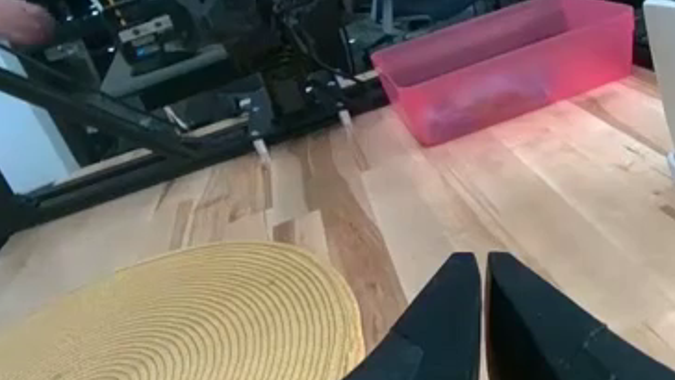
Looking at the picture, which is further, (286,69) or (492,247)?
(286,69)

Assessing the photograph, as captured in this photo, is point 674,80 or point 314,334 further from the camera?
point 314,334

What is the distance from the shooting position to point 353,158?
25.02 inches

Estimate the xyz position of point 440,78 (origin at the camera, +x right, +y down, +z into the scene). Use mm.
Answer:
(99, -107, 565)

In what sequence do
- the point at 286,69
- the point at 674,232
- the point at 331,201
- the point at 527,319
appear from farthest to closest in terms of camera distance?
the point at 286,69
the point at 331,201
the point at 674,232
the point at 527,319

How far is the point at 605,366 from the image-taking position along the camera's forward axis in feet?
0.201

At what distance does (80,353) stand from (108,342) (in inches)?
0.77

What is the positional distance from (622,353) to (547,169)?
0.437 metres

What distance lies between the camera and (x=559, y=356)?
64 millimetres

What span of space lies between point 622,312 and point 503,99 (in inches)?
12.26

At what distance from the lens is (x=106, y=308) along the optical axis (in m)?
0.513

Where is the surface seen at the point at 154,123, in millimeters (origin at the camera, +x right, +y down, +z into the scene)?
(-224, -84, 785)

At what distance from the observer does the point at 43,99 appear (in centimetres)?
72.5

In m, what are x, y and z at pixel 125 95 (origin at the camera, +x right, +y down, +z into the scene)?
(-0.366, -0.167, 1.105)

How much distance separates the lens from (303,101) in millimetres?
755

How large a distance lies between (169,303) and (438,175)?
0.802 ft

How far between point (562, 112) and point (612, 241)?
0.231 metres

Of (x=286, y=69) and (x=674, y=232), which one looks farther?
(x=286, y=69)

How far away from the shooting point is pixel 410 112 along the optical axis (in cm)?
58.3

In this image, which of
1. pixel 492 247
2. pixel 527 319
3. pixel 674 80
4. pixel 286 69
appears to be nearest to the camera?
pixel 527 319

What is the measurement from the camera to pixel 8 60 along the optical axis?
746mm

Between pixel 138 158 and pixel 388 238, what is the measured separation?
451mm

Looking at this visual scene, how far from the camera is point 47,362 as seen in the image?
1.545 feet
